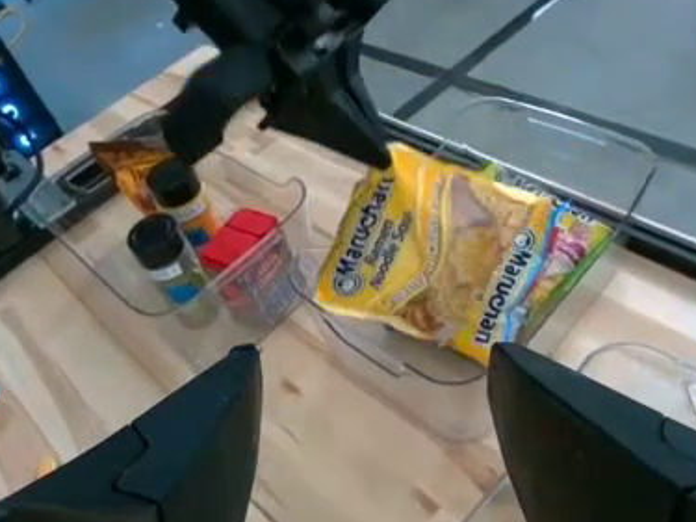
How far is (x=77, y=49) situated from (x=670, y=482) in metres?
3.460

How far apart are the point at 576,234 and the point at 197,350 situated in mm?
337

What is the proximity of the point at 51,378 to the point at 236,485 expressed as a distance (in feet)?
1.763

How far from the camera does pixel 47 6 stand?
3.515m

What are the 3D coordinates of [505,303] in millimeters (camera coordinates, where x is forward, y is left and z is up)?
(446, -115, -31)

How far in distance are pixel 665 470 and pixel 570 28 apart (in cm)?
260.9

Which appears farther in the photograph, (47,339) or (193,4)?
(47,339)

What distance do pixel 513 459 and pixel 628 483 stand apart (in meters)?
0.036

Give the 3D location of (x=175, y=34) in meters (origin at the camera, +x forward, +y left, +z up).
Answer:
(2.892, 0.828, 1.084)

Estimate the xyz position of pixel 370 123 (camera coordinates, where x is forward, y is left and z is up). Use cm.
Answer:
(35.7, -1.3, 8.0)

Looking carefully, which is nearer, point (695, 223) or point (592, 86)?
point (695, 223)

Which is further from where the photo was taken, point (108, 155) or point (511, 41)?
point (511, 41)

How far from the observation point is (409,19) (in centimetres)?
263.5

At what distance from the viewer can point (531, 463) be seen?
99 mm

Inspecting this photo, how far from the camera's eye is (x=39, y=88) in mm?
2805

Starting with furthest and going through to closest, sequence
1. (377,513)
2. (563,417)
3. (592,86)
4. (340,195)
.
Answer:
(592,86) → (340,195) → (377,513) → (563,417)

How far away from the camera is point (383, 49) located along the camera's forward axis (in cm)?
252.2

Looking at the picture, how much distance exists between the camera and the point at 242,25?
0.319 m

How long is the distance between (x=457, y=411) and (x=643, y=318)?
0.165 meters

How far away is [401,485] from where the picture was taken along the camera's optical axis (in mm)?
424

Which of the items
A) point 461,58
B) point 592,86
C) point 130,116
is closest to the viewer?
point 130,116

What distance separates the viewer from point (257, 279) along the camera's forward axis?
0.493 metres

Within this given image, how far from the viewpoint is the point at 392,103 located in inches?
88.97
